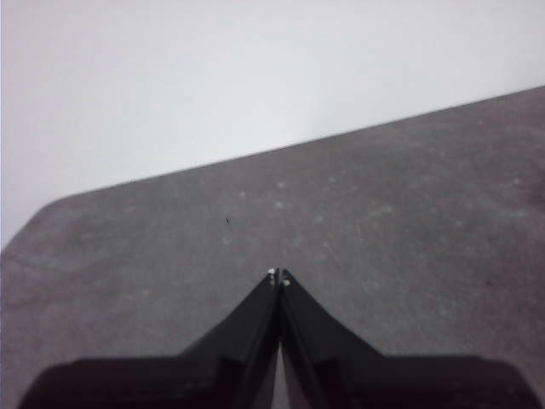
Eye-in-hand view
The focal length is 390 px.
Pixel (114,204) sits 683 mm from the camera.
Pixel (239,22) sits 692 mm from the camera.
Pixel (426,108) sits 828 mm from the camera.
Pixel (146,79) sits 702 mm from the camera.
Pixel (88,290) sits 450 mm from the camera.
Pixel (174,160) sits 775 mm from the camera.
